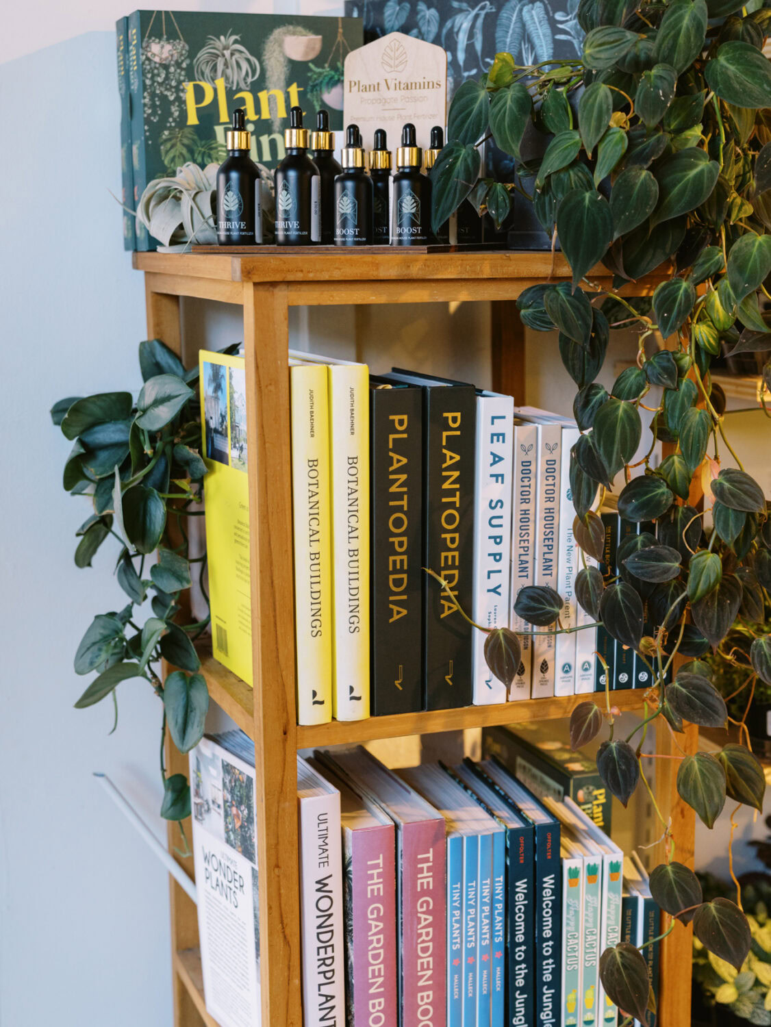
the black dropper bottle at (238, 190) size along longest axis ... 0.1 metres.
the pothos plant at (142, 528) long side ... 0.4 metres.
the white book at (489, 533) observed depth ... 1.3 metres.
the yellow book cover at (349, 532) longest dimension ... 0.3 metres.
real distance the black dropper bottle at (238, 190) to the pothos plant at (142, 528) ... 0.3 metres.
